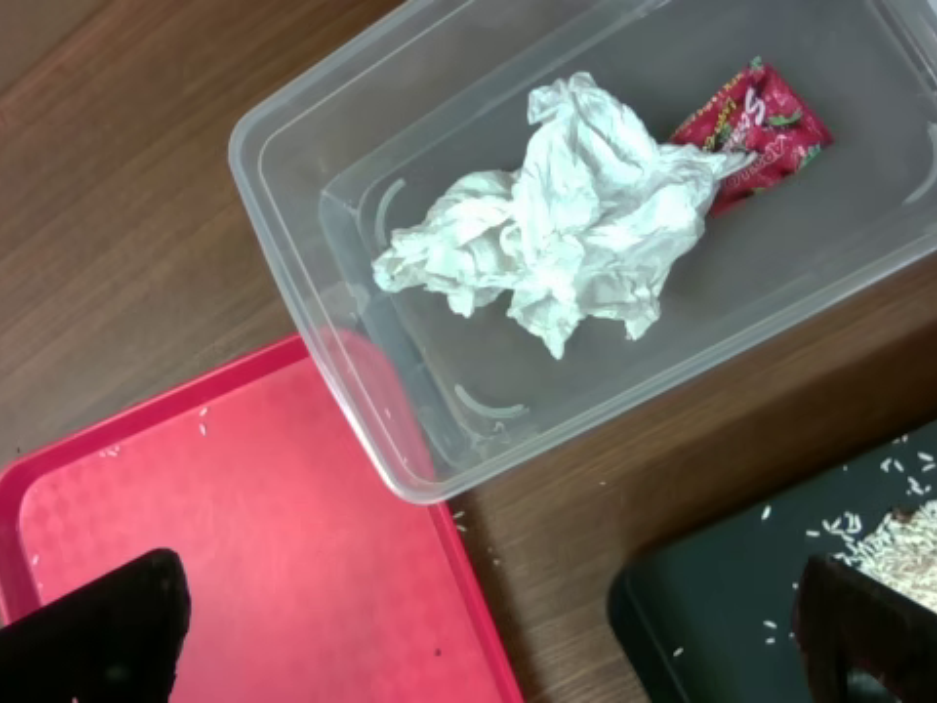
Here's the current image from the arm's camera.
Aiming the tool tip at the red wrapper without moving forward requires 12.9 cm right and 4.5 cm up.
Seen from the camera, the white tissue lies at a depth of 30.4 cm.
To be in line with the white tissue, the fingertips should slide 3.5 cm right.
